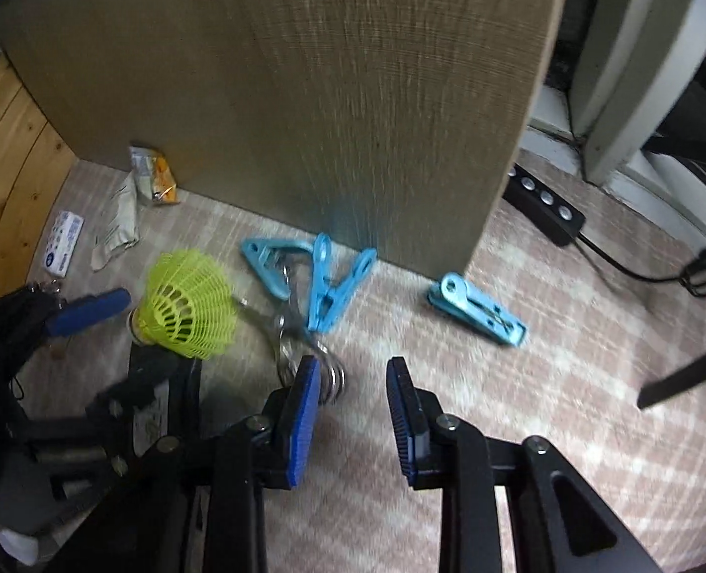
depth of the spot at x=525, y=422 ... 116 mm
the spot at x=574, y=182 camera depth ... 135 mm
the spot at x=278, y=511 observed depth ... 127 mm
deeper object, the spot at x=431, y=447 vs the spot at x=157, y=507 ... The spot at x=431, y=447
